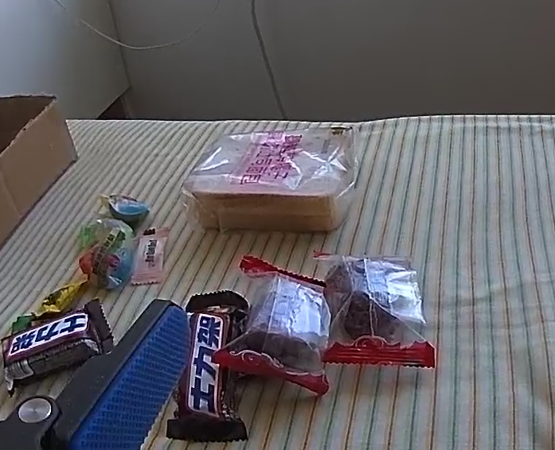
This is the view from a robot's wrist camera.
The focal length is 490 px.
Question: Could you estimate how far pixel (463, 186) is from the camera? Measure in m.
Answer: It's about 0.322 meters away.

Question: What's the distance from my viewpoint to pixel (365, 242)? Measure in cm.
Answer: It's roughly 30.4 centimeters from the lens.

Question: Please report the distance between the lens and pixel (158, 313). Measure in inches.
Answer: I'd say 4.1 inches.

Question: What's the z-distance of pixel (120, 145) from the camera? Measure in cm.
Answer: Looks like 44.6 centimeters.

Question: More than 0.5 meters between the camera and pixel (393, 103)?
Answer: Yes.

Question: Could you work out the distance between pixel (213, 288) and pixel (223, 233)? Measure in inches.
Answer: roughly 1.9 inches

